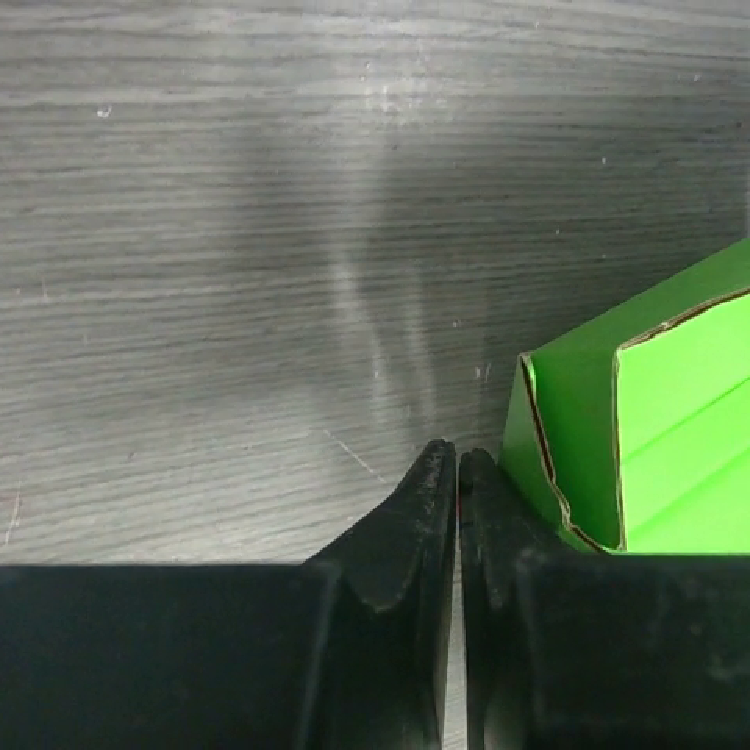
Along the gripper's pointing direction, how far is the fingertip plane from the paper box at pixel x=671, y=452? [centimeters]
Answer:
2.9 cm.
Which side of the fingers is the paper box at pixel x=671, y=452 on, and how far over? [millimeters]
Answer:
Right 63 mm.
